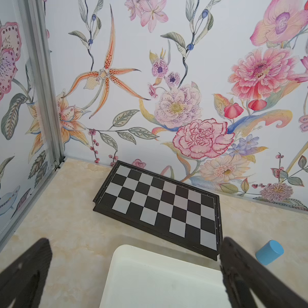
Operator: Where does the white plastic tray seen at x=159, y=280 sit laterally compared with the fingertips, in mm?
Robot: right: 46 mm
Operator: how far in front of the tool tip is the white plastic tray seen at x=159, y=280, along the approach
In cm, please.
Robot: 13.8 cm
